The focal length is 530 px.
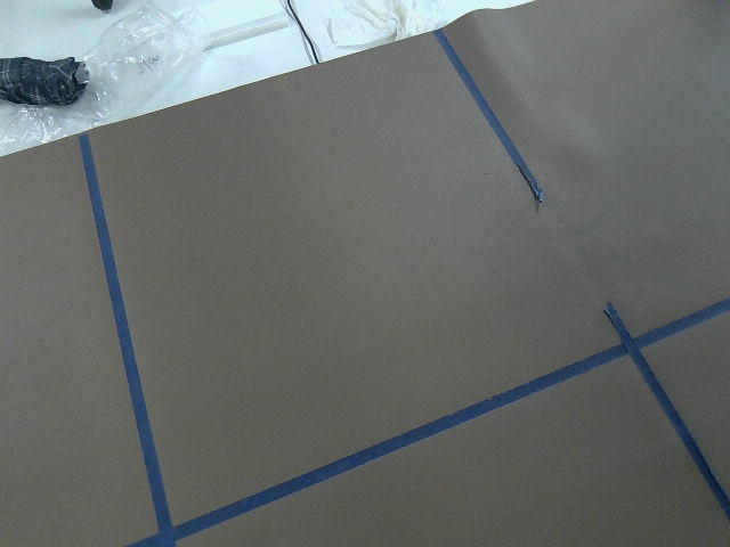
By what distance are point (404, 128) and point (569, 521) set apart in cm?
38.4

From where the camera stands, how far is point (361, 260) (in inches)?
19.05

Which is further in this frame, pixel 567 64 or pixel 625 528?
pixel 567 64

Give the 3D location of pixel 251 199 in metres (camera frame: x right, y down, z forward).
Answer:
(-0.109, -0.074, 0.509)

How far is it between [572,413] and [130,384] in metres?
0.362

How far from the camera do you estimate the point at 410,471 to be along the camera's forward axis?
411mm

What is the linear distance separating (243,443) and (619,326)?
0.331 meters

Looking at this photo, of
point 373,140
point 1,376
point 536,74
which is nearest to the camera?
point 1,376

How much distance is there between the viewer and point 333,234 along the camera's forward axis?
1.623 ft

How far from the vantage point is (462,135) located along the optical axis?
0.541m

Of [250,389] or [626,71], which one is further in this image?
[626,71]

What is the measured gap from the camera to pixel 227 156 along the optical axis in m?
0.528

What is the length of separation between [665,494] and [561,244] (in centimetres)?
22.0

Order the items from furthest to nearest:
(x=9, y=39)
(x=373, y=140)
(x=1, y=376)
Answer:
(x=9, y=39), (x=373, y=140), (x=1, y=376)

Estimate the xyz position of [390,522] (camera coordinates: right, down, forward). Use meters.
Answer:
(0.019, 0.184, 0.397)

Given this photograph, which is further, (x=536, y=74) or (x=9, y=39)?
(x=9, y=39)

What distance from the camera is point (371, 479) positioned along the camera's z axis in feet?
1.342

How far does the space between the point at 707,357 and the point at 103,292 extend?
52.6 centimetres

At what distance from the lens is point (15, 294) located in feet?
1.537

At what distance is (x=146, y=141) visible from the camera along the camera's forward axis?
53.5 centimetres

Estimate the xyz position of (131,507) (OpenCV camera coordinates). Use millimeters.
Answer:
(-176, 175, 399)

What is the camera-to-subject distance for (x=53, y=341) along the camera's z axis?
452 millimetres

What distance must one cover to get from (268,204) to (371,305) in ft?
0.466
